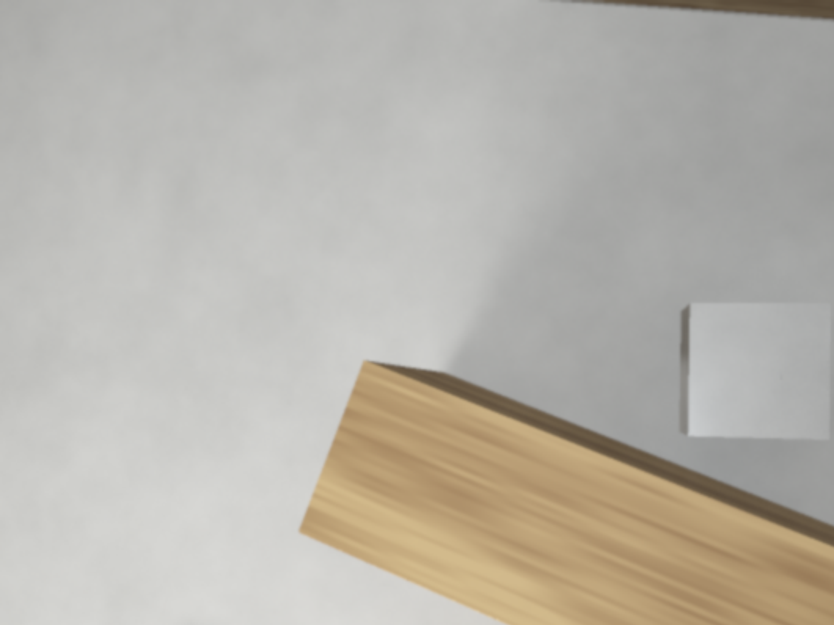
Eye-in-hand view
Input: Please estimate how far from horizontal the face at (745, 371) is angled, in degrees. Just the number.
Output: 0
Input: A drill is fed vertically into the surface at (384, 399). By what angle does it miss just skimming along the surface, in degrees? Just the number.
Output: 90
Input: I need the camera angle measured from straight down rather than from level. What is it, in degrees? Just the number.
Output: 13
